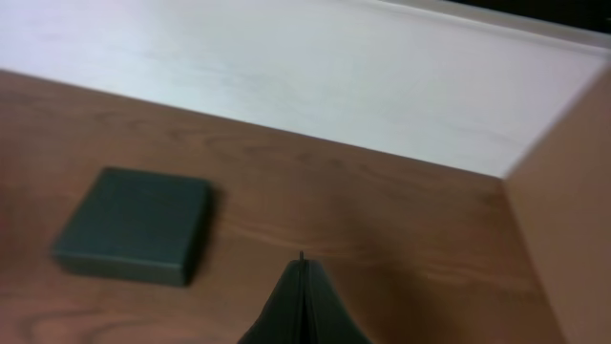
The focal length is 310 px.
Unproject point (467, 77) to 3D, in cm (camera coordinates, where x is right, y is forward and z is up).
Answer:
(36.0, 67.2, 20.3)

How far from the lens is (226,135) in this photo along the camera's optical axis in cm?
82.8

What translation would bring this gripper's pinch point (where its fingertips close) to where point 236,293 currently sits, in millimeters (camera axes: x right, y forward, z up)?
(-117, 452, -183)

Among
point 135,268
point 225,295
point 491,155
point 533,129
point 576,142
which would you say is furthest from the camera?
point 491,155

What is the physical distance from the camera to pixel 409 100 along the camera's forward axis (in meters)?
0.734

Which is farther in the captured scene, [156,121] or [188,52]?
[156,121]

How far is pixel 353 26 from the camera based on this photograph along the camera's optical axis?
639mm

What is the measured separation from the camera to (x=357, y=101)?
760 millimetres

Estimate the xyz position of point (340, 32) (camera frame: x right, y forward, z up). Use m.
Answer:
(0.079, 0.651, 0.292)

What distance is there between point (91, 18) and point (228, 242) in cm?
61.5

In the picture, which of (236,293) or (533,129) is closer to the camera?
(236,293)

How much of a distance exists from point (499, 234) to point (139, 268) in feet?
2.488

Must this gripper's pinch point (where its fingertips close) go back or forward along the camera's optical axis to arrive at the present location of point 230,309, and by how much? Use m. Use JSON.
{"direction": "forward", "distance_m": 0.433}

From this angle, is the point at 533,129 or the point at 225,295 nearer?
the point at 225,295

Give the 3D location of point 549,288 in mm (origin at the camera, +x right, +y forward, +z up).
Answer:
(506, 629, -240)

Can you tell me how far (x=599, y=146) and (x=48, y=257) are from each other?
1.036 m

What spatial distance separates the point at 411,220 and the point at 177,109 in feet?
2.263

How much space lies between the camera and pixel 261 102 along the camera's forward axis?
2.652ft

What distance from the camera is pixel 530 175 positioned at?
749 millimetres

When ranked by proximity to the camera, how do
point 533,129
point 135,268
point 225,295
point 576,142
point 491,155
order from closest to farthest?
point 135,268, point 225,295, point 576,142, point 533,129, point 491,155

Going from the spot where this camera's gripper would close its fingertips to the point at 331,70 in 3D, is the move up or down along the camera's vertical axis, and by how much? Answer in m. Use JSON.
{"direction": "up", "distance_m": 0.266}

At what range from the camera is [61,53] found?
0.798 metres

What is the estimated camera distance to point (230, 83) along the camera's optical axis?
2.571 feet

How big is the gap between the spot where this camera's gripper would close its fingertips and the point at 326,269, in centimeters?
53.4

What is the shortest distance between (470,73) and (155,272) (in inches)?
28.56

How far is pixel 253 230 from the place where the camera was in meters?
0.639

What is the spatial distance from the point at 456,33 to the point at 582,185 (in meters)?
0.388
